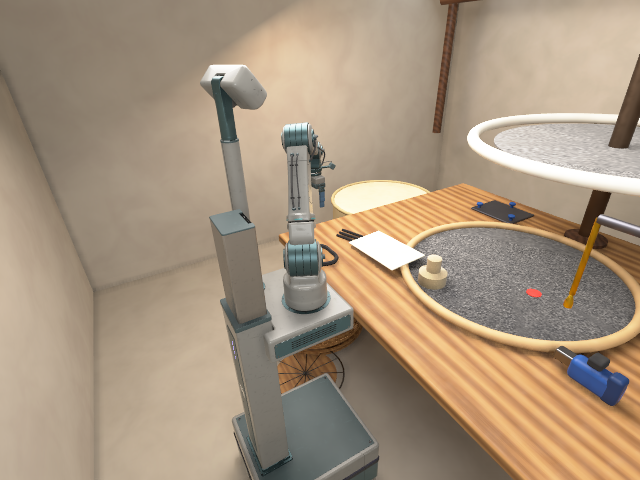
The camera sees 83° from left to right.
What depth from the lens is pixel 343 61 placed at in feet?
10.249

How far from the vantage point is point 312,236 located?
3.612ft

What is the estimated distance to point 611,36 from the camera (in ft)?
8.257

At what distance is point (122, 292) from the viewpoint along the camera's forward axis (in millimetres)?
2864

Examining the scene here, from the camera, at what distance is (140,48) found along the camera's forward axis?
7.859 feet

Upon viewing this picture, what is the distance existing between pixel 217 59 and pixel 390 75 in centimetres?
162.1

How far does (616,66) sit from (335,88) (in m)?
2.049

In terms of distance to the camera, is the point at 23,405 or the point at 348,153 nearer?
the point at 23,405

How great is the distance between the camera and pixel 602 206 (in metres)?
1.758

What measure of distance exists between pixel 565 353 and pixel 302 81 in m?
2.681

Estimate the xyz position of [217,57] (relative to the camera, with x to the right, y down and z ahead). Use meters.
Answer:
(-0.746, -1.329, 2.639)

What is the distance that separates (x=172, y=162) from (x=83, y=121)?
60.7 cm

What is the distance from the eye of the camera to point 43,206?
2157 millimetres

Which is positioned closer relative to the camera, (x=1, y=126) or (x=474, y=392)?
(x=474, y=392)

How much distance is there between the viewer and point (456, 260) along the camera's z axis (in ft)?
5.717

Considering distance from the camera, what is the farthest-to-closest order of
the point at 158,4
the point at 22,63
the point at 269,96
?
the point at 269,96 → the point at 158,4 → the point at 22,63

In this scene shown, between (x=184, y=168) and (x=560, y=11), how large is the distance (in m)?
3.113

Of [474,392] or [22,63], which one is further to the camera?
[22,63]

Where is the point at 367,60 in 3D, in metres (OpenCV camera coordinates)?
(0.423, -1.600, 3.230)

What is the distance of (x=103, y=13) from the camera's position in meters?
2.234

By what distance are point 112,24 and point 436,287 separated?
2.489 metres

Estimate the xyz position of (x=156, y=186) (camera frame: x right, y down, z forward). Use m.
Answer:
(-1.260, -0.412, 2.793)

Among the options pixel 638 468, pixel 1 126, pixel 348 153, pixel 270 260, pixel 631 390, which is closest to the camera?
pixel 638 468
